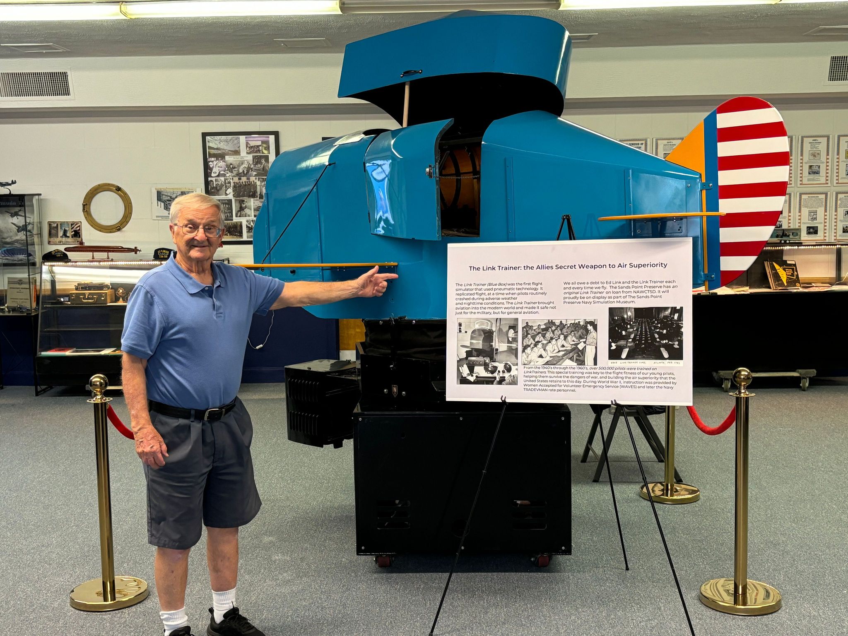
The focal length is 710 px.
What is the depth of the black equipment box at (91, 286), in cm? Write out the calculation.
Edge pixels: (74, 286), (111, 286)
Real size ≈ 35.2 cm
Size in pixels = 111 − 74 = 37 px
Distance from the camera = focal length × real size ÷ size in pixels = 710 × 35.2 ÷ 37 = 675.5 cm
